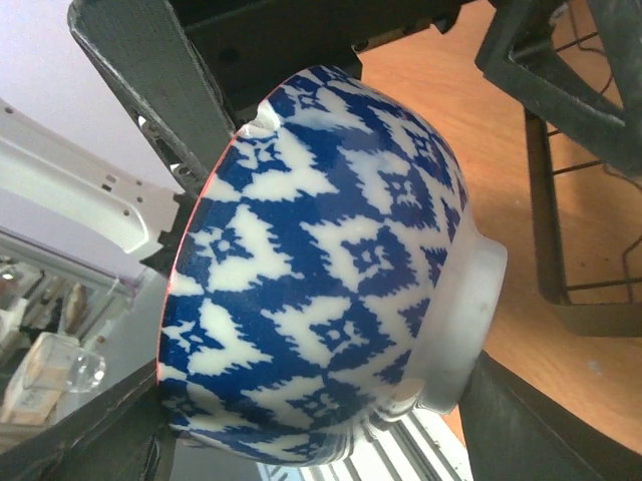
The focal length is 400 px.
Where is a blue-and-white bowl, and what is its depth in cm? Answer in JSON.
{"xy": [331, 261], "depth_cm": 6.9}
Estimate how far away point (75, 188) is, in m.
0.328
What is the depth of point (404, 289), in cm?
7.4
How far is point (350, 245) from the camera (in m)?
0.070
